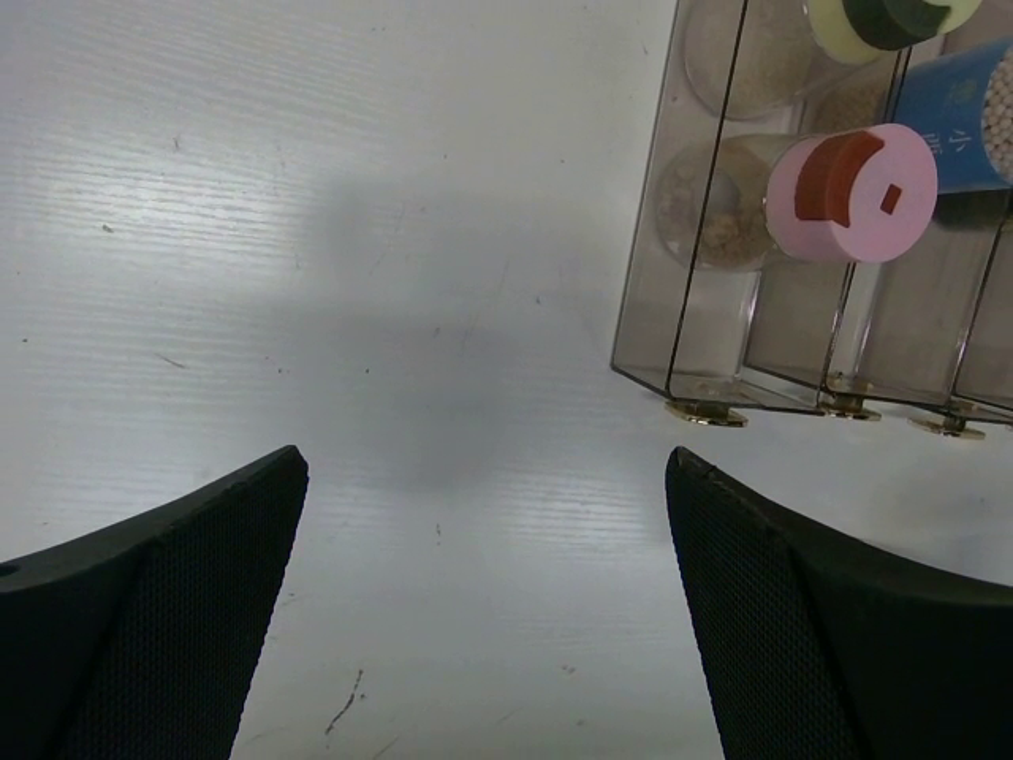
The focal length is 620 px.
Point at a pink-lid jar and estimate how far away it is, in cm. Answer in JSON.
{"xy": [849, 197], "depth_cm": 21.0}
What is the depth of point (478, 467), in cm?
31.4
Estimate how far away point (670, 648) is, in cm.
37.6
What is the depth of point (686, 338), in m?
0.329
